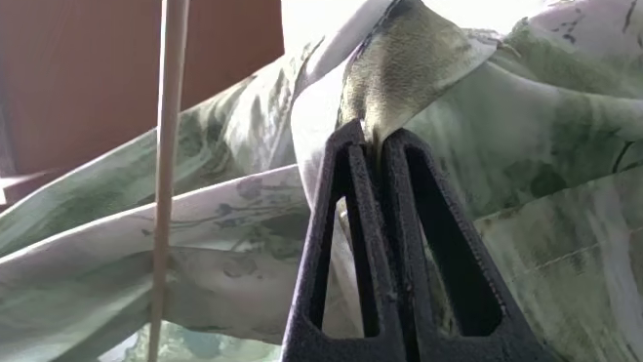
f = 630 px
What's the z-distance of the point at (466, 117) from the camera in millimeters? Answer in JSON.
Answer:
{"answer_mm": 171}
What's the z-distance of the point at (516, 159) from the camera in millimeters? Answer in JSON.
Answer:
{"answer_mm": 173}
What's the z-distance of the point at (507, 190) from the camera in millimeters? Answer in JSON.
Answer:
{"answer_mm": 177}
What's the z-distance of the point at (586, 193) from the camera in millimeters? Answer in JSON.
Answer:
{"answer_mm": 174}
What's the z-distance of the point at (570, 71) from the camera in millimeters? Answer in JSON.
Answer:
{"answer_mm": 191}
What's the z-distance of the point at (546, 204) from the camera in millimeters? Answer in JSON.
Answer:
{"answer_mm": 177}
